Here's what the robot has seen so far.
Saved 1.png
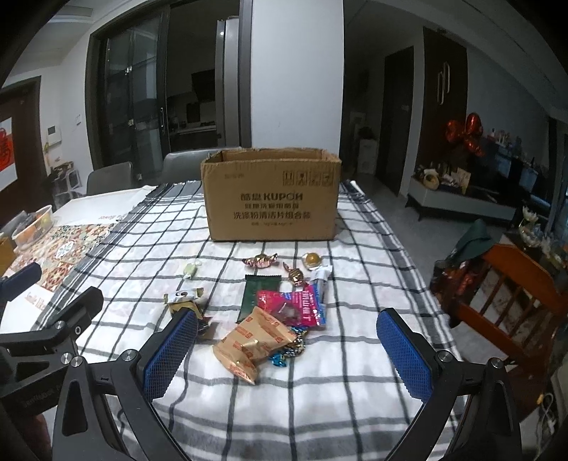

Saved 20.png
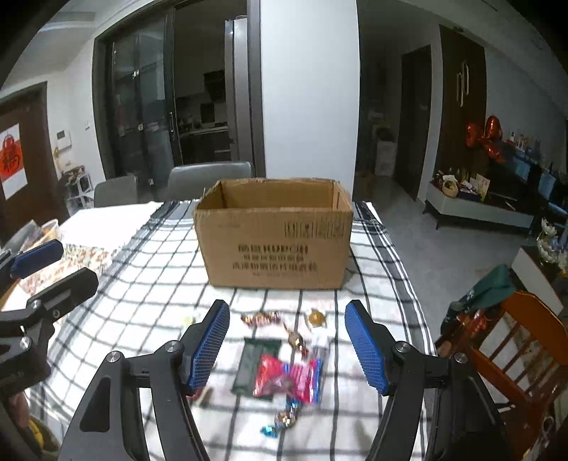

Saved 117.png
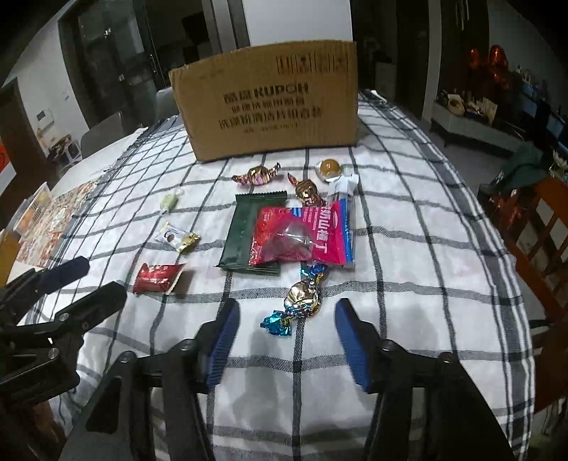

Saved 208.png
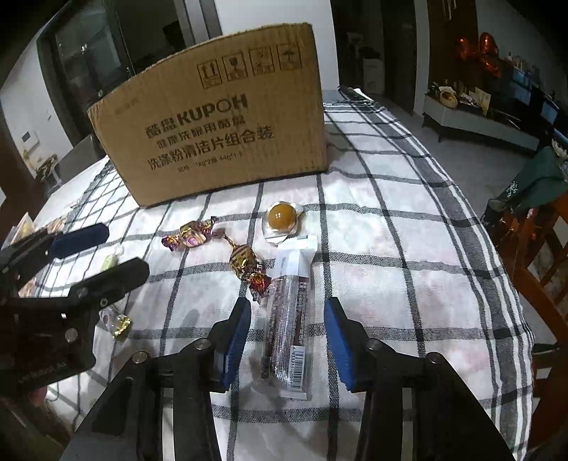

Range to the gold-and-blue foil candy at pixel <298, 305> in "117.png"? 14.7 cm.
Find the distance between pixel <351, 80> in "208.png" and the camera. 242.9 cm.
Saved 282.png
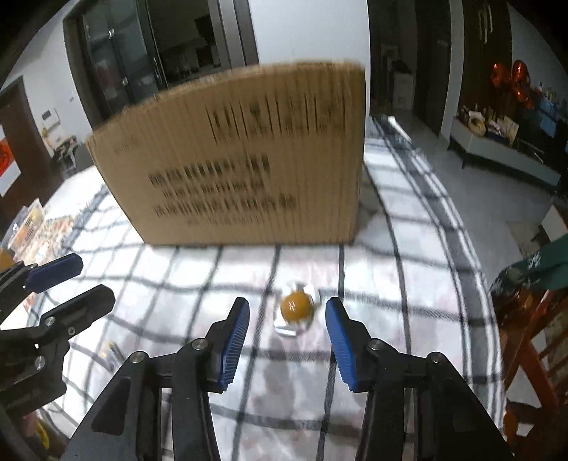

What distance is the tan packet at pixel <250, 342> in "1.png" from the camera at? 19.8 cm.
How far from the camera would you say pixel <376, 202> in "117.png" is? 21.1 cm.
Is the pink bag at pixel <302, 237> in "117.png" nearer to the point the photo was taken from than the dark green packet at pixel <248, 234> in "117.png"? Yes.
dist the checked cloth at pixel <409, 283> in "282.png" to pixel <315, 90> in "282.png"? 16.7 cm.
